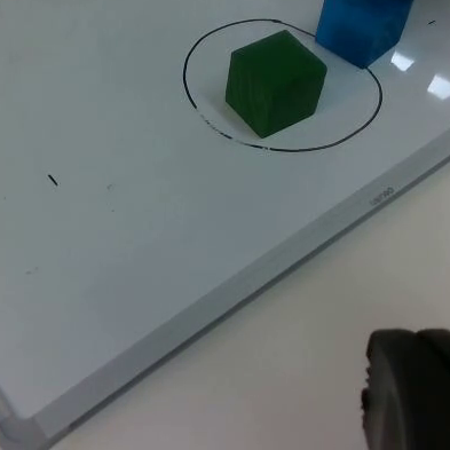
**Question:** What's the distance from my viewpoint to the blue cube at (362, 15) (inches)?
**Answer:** About 21.1 inches

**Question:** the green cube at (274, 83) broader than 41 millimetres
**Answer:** Yes

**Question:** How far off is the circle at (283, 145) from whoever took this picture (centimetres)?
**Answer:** About 51.4 centimetres

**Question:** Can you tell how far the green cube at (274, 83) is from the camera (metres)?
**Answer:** About 0.484 metres

